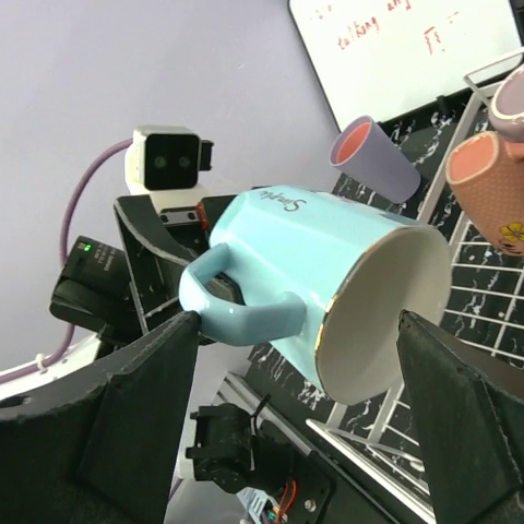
**If you reflected this image in a mirror held along its bottom edge, would the reflection show the light blue cup seen at (328,268) to the left or right of the terracotta cup seen at (520,204)?**
Left

**Coming at the terracotta cup seen at (520,204) from the same side as the light blue cup seen at (328,268): is that the right or left in the camera image?**
Left

